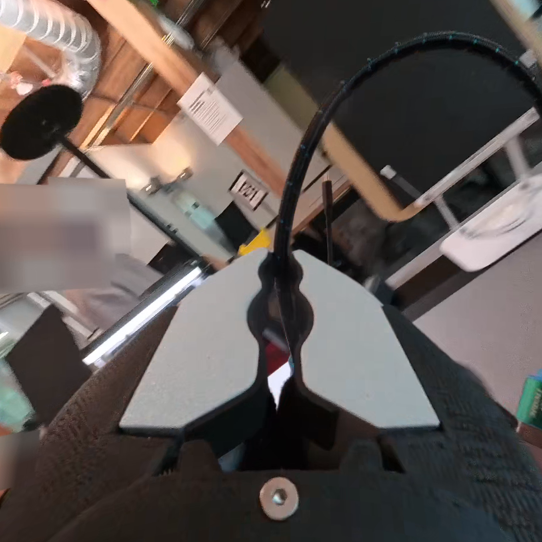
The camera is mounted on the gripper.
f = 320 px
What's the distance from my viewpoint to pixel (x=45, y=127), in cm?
144
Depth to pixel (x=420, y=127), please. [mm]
550
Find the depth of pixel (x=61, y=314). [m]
0.91
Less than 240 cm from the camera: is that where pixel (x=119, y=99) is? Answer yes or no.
No
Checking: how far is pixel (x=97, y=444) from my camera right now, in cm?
6
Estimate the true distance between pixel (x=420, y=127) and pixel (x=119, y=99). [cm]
479
